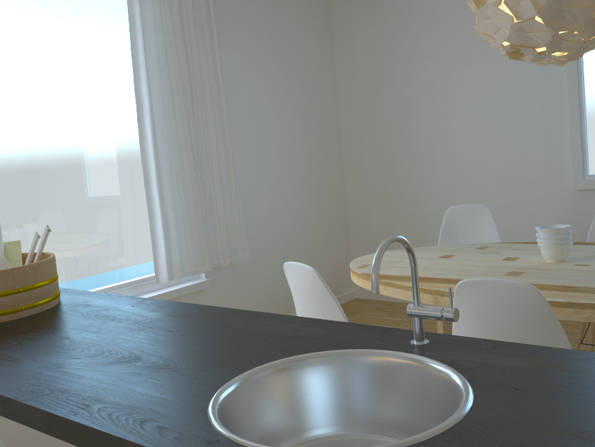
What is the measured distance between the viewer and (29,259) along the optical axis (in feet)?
6.34

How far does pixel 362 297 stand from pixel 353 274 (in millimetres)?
2454

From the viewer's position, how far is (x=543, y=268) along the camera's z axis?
274 cm

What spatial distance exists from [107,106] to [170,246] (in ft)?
3.00

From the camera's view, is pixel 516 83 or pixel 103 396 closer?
pixel 103 396

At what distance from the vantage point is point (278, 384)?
1.14 m

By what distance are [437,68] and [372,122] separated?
27.9 inches

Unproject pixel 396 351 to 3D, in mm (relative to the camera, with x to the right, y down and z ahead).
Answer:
(178, 229, 1145)

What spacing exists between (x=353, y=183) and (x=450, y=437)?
462cm

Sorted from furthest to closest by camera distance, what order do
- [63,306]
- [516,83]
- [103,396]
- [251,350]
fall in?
[516,83] → [63,306] → [251,350] → [103,396]

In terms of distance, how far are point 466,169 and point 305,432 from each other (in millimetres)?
3873

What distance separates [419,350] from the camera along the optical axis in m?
1.15

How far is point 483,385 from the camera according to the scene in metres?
0.97

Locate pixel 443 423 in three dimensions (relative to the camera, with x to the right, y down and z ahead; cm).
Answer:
(19, 26, 84)

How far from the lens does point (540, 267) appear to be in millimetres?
2757

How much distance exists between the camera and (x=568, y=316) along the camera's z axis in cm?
220

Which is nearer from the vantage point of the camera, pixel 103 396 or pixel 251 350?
pixel 103 396

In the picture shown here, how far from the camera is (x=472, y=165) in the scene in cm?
470

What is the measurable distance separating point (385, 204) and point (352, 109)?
33.3 inches

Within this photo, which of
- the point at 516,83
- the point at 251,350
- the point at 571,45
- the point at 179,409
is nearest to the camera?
the point at 179,409

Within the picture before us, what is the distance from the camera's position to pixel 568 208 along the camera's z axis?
432cm

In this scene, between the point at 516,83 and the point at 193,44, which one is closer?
the point at 193,44

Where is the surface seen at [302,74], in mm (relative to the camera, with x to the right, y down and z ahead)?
(40, -1186, 4982)
